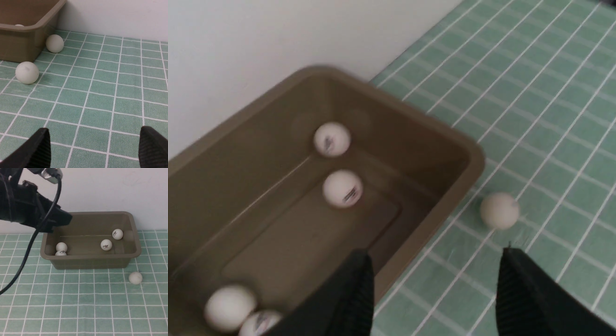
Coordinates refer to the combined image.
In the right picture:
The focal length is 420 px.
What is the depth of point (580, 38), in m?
0.694
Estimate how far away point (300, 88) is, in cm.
43.4
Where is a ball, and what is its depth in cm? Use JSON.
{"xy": [498, 210], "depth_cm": 43.1}
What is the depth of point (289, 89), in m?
0.423
